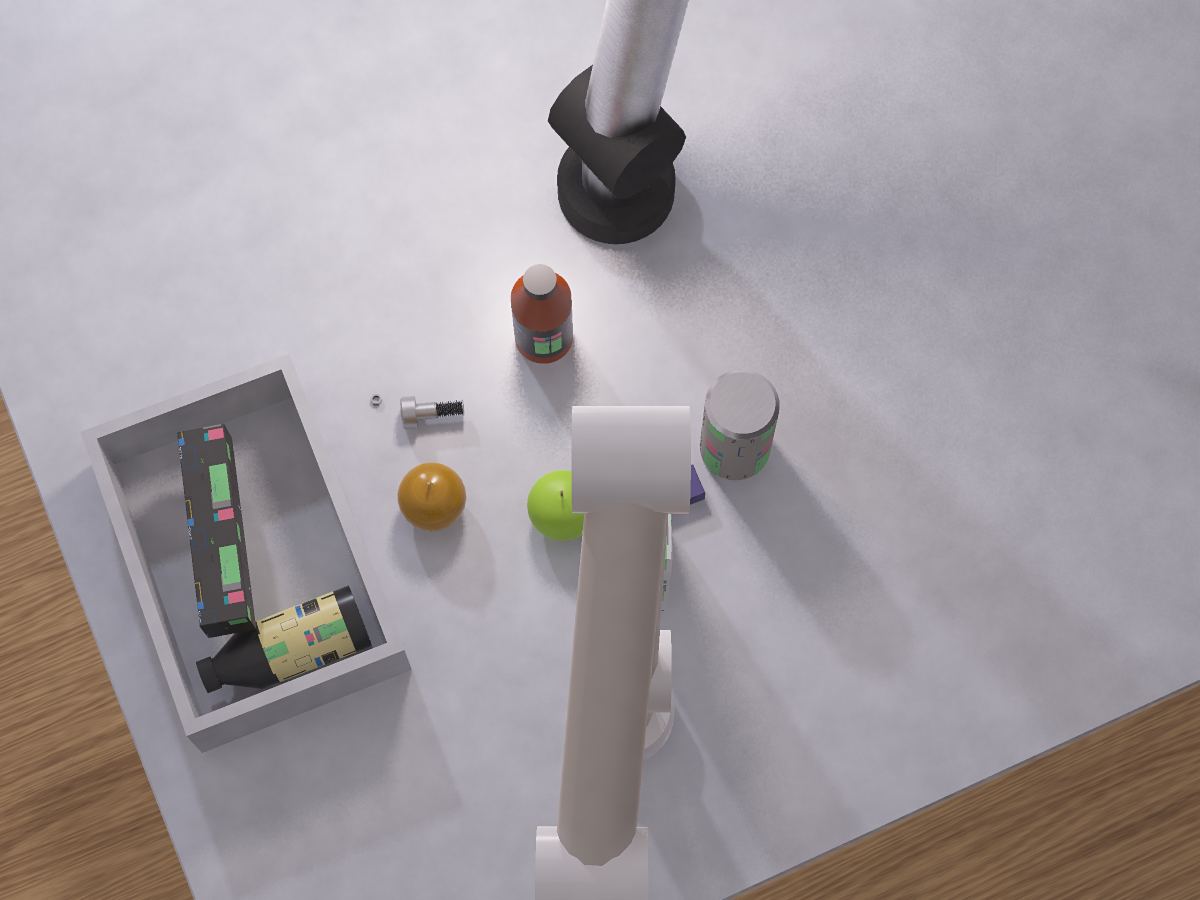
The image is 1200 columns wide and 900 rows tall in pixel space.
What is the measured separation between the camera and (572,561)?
195.8 centimetres

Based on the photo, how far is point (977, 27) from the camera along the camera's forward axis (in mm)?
2141

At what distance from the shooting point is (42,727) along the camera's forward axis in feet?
8.956

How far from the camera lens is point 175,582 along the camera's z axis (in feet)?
6.397

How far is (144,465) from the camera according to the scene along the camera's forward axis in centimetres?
198.7

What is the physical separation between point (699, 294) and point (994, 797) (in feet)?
3.170

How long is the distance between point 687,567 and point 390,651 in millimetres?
290

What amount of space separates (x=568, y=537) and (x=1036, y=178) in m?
0.592

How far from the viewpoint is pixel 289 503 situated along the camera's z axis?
1.974m

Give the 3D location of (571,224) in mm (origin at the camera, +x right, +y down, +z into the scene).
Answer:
(-28, -218, 2063)

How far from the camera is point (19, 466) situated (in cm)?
284.6

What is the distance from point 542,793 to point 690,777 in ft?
0.433

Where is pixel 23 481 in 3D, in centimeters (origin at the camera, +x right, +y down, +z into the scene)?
(-76.8, 4.2, 283.9)

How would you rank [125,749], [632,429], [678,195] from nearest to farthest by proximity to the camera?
[632,429] < [678,195] < [125,749]

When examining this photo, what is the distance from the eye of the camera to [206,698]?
1.914 meters

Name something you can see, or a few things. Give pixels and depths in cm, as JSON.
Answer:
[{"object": "bolt", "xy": [426, 410], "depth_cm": 198.3}, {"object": "can", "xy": [738, 424], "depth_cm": 187.2}]

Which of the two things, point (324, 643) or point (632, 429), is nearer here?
point (632, 429)

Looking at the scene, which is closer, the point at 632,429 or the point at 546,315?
the point at 632,429
